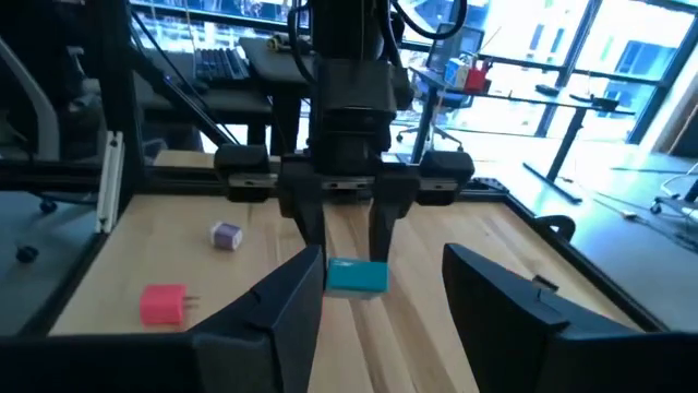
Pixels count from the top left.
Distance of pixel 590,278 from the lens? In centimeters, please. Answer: 58
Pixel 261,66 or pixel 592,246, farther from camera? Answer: pixel 592,246
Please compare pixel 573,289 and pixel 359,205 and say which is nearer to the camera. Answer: pixel 573,289
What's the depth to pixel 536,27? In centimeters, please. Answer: 355
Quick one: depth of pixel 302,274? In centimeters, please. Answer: 8
